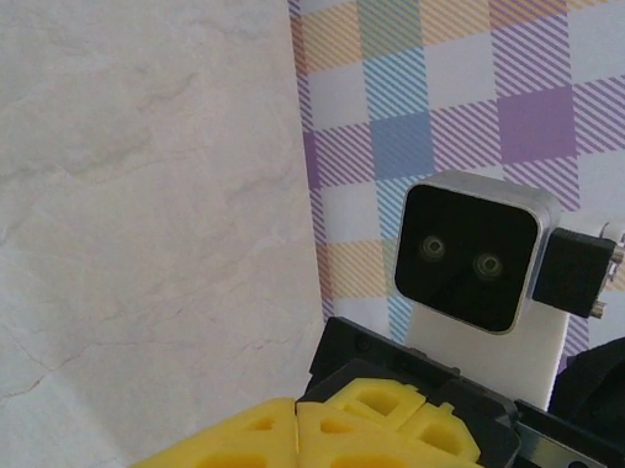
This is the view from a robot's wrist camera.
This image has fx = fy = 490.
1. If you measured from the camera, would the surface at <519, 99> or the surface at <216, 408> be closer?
The surface at <216, 408>.
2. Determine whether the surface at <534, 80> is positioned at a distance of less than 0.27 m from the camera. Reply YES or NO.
NO.
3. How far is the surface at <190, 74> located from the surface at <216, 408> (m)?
Approximately 0.316 m.
